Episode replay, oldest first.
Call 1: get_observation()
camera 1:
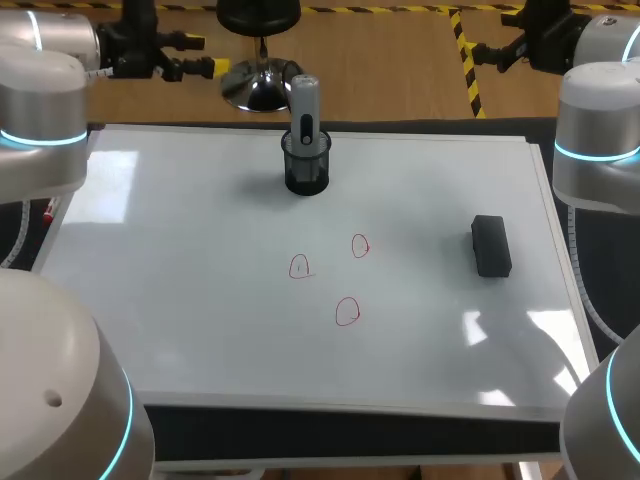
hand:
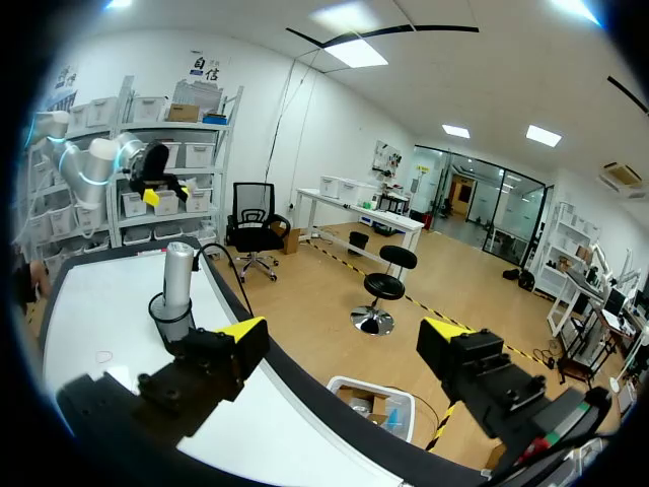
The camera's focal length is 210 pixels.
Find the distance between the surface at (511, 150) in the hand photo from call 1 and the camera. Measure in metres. Roughly 3.40 m.
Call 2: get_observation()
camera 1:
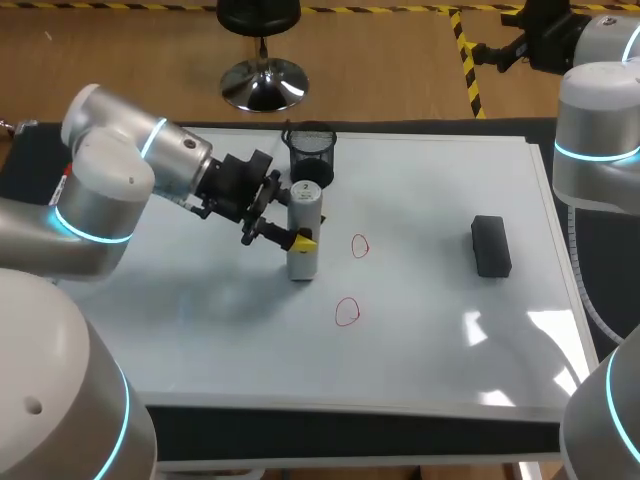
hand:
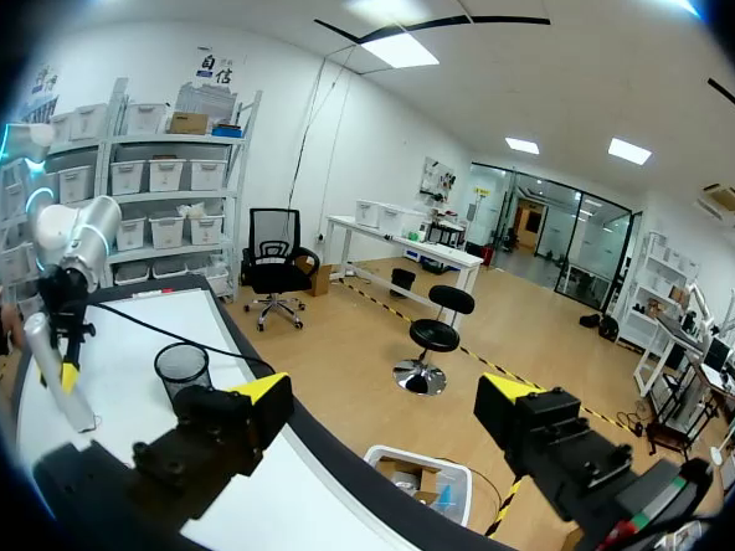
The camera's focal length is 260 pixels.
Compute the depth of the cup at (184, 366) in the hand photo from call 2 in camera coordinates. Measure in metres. Roughly 0.31 m.
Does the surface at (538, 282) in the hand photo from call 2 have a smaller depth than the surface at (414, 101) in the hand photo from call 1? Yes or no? No.
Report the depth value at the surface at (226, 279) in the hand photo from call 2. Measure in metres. Roughly 2.08 m.
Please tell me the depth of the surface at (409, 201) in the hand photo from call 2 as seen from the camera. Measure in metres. Roughly 4.15 m.
